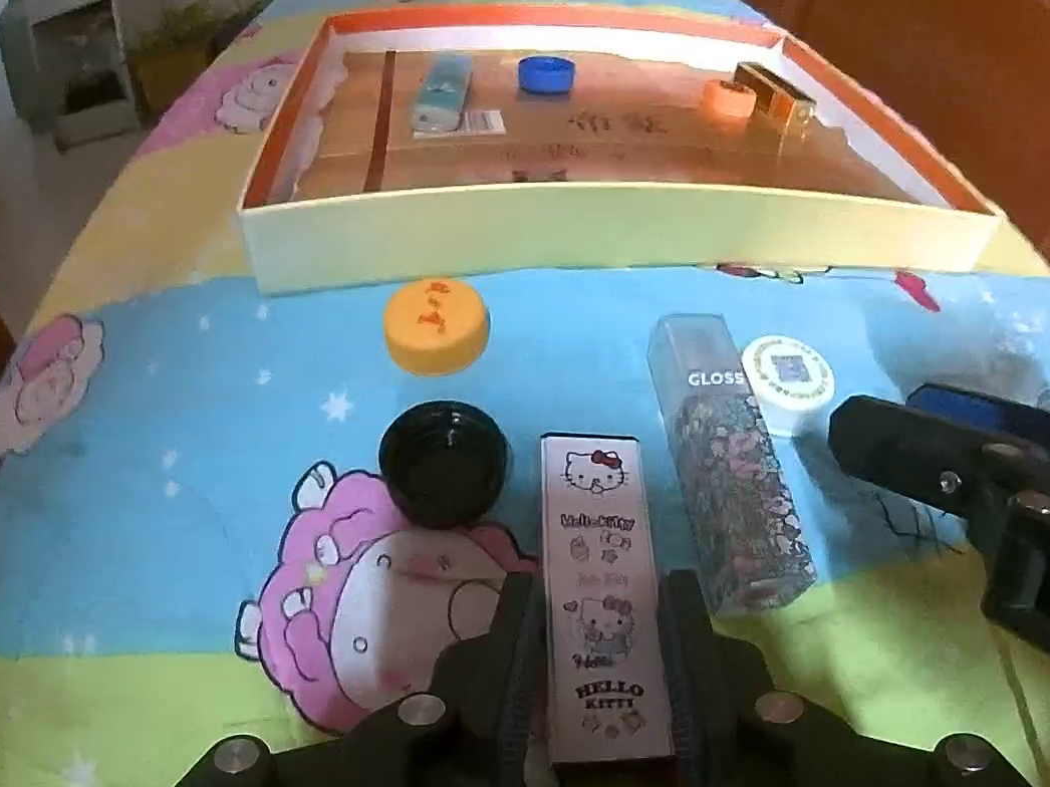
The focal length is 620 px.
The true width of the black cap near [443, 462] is thirty millimetres.
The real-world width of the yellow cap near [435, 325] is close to thirty millimetres.
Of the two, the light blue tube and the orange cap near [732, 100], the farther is the orange cap.
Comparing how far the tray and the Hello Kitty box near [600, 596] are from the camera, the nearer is the Hello Kitty box.
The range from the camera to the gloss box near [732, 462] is one hundred forty-one millimetres.
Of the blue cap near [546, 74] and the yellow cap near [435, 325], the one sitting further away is the blue cap.
